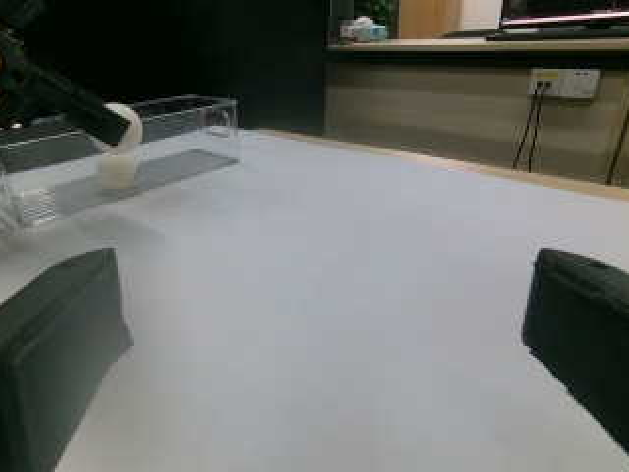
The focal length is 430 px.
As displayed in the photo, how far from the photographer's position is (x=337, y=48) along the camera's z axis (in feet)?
5.814

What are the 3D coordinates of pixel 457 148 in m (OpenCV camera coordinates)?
(0.516, -0.319, 1.600)

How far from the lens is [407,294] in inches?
10.22

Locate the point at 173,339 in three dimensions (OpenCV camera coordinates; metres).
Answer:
(-0.075, 0.055, 0.223)

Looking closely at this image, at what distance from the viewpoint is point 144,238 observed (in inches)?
13.08

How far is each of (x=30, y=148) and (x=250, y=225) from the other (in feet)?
0.625

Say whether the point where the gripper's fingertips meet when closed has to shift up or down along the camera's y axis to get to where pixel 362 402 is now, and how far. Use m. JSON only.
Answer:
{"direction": "down", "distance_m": 0.065}

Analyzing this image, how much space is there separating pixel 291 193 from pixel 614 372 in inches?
13.90

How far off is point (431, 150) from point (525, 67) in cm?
41.5

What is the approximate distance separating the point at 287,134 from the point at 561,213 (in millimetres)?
442

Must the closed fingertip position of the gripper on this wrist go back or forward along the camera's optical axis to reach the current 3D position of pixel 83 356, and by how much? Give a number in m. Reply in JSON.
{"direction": "back", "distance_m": 0.045}

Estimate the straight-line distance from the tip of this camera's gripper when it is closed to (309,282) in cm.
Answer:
16.1

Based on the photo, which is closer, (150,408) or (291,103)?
(150,408)

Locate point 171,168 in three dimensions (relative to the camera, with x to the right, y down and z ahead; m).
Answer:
(-0.153, -0.072, 0.446)

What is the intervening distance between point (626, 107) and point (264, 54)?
3.336 feet

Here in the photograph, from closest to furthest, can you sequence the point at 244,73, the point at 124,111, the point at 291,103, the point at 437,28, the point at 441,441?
1. the point at 441,441
2. the point at 124,111
3. the point at 244,73
4. the point at 291,103
5. the point at 437,28

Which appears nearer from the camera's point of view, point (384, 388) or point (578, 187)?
point (384, 388)

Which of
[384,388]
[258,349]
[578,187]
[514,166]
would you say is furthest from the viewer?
[514,166]

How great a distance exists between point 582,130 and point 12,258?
1498 mm

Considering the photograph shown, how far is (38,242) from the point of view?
0.329 metres

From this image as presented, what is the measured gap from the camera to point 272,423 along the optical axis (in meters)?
0.175

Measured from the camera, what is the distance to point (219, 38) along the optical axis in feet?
3.260

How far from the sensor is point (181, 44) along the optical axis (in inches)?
36.34

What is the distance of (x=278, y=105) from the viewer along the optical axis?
46.77 inches

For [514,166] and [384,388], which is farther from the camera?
[514,166]

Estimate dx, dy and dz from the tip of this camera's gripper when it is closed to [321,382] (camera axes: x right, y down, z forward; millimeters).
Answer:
(3, 61, 83)

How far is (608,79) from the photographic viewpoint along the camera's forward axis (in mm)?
1258
